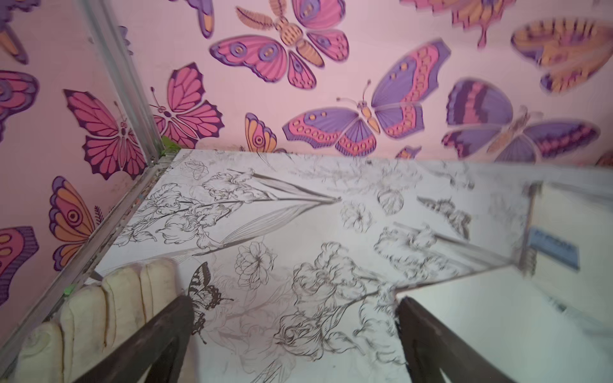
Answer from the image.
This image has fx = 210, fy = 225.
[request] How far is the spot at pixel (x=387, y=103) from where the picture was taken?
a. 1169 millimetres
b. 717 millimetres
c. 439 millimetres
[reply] c. 439 millimetres
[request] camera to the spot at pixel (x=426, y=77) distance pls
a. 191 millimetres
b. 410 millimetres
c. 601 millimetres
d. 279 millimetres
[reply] b. 410 millimetres
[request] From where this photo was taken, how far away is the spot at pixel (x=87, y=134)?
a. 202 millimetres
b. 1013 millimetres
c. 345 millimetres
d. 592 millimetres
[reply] c. 345 millimetres
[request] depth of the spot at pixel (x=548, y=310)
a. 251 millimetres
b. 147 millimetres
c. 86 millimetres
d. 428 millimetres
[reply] a. 251 millimetres
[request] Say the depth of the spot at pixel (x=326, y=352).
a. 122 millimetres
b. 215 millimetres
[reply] b. 215 millimetres
